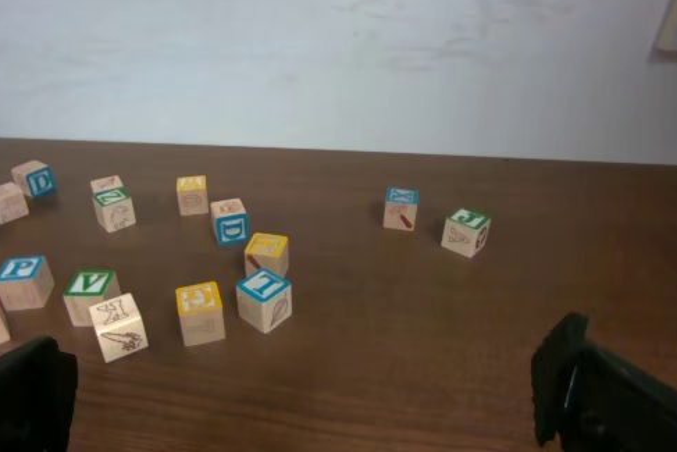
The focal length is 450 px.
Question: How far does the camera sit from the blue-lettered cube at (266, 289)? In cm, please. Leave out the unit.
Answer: 33.1

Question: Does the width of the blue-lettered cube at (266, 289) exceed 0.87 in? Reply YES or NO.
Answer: YES.

